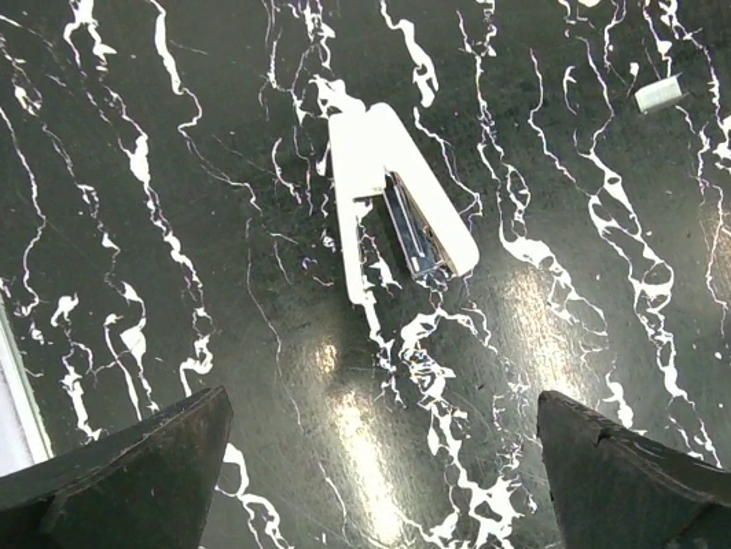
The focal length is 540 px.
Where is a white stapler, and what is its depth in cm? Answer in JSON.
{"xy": [377, 157], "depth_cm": 29.2}
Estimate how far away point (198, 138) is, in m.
0.322
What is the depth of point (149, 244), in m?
0.325
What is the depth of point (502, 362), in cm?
32.2
